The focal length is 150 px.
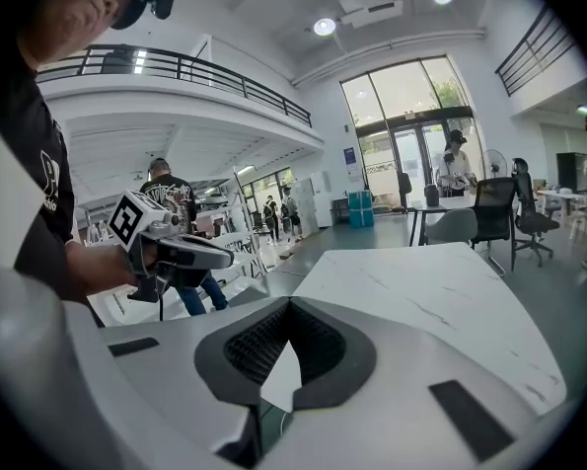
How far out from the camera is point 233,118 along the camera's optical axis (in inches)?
69.54

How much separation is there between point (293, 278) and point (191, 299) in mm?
1332

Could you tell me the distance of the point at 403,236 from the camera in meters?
2.407

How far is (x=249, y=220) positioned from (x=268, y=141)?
2145 millimetres

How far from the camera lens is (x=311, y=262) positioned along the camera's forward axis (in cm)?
248.2

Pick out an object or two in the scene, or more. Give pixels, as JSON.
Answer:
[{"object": "table", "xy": [433, 285]}]

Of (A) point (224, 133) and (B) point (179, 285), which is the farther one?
(A) point (224, 133)

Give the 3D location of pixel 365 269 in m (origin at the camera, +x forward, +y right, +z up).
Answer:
(0.561, 0.288, -0.138)

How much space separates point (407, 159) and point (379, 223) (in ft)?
6.700

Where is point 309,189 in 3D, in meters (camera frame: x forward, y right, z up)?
(4.492, 0.493, 1.427)

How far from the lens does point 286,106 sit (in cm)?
306.6

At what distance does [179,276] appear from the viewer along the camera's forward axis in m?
0.210

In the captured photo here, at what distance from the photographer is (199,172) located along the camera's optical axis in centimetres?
382.5

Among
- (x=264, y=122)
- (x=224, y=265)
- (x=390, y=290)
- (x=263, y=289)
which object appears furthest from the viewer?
(x=264, y=122)

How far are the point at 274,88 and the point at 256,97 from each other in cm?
116.2

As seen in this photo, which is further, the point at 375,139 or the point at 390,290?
the point at 375,139

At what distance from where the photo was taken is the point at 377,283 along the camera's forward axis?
0.457 m

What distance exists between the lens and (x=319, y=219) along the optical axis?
4.593 meters
